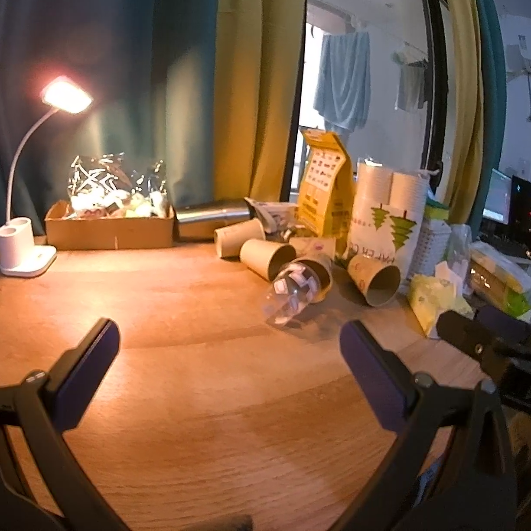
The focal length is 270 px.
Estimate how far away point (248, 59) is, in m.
0.426
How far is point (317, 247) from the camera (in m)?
0.444
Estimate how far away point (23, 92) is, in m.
0.339
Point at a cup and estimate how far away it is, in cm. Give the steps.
Pixel: (262, 255)
Edge pixels: (254, 272), (275, 242)
Span in the image = √((275 − 254)² + (272 − 242)²) = 37 px
Real span ≈ 5.8 cm
Distance = focal length × real span / span in the image = 270 × 5.8 / 37 = 42.3 cm
